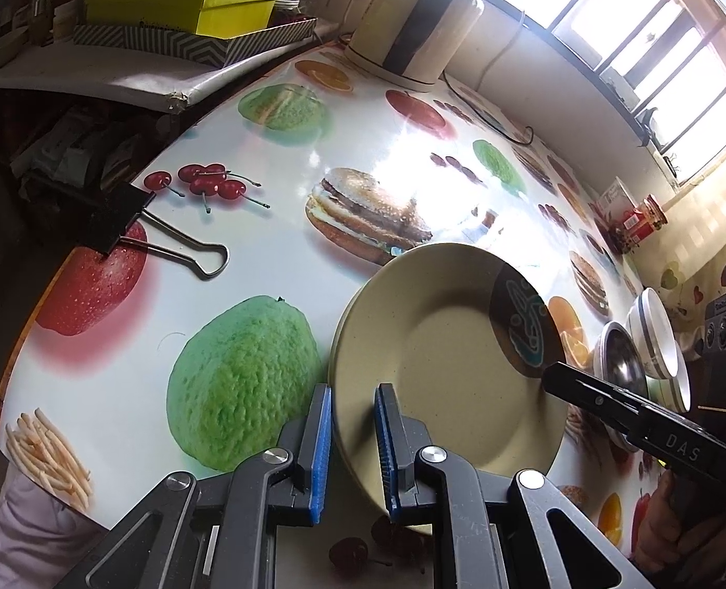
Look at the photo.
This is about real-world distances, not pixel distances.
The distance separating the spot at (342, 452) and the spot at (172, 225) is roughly 14.9 centimeters.
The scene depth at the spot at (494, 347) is 16.2 centimeters.
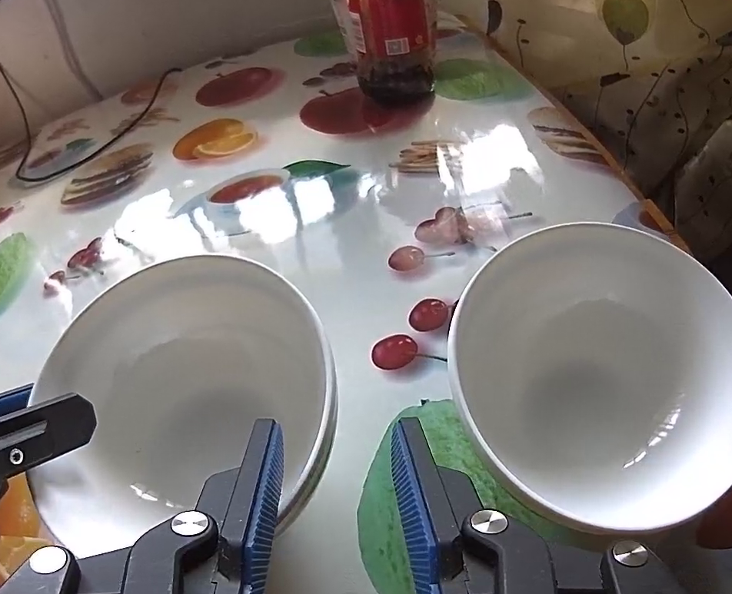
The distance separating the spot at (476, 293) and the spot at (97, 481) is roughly 14.5 centimeters.
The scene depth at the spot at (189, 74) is 49.0 centimeters.
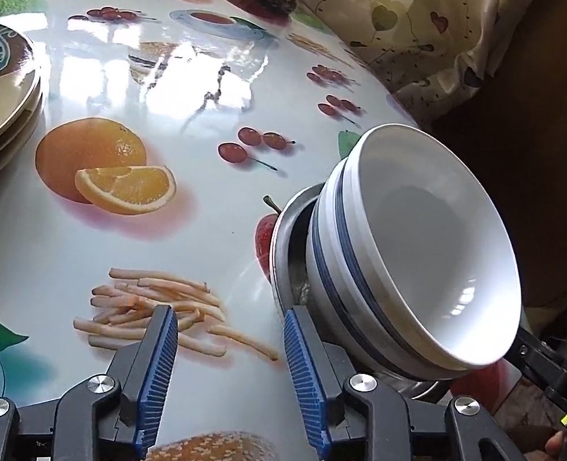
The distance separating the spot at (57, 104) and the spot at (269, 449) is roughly 22.5 centimeters.
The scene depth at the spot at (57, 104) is 17.7 centimeters.
